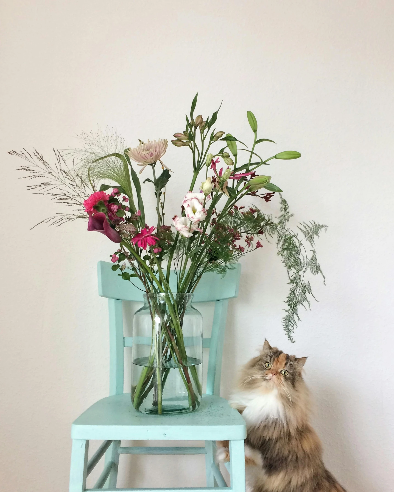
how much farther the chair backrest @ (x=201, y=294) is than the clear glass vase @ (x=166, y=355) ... 0.8 ft.
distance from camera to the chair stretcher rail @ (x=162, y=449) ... 5.0 ft.
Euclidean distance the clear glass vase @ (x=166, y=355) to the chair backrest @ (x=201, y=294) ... 0.9 ft.
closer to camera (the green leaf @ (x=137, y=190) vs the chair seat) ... The chair seat.
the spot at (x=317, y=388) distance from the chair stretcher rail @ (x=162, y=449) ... 1.6 ft.
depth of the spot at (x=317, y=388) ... 5.4 ft.
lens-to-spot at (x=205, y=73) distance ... 5.7 ft.
